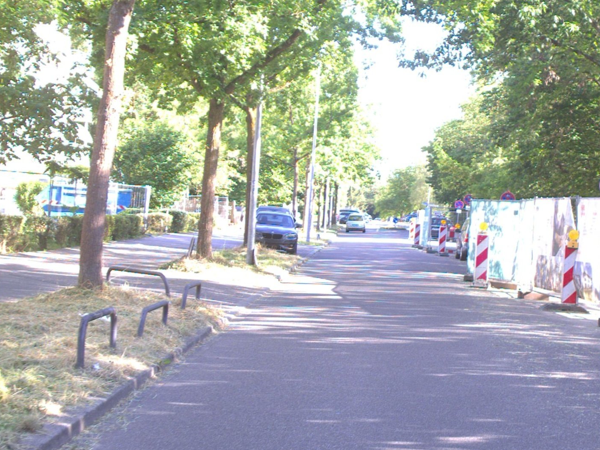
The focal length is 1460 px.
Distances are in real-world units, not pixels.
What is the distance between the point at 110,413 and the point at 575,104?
41.0 metres

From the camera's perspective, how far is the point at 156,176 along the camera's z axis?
67173mm

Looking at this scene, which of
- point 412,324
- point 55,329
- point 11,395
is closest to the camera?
point 11,395

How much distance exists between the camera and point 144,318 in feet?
53.0

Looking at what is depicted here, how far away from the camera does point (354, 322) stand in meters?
20.7

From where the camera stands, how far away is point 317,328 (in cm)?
1925

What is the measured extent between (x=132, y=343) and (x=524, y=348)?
514 centimetres

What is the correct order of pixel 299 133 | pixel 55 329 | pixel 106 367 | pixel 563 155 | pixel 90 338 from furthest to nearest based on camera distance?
pixel 299 133
pixel 563 155
pixel 55 329
pixel 90 338
pixel 106 367

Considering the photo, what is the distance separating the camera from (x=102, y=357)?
40.8 ft

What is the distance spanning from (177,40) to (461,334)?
38.7 feet

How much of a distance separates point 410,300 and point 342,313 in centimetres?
441

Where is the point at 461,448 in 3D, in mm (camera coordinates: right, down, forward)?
(1068, 1466, 9620)

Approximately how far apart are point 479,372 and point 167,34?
1896 centimetres

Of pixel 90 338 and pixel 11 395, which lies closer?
pixel 11 395

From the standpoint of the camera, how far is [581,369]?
14.9 metres

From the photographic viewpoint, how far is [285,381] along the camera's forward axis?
13.3 metres

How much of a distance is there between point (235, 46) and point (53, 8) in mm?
4349

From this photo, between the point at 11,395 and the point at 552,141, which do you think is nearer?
the point at 11,395

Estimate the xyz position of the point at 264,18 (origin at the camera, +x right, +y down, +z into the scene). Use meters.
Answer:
(-0.70, -4.08, 28.99)

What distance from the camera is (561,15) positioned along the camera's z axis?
35.7m

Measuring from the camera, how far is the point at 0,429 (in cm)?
905

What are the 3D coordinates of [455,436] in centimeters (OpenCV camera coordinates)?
(109, 148, 1022)

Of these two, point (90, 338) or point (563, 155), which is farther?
point (563, 155)
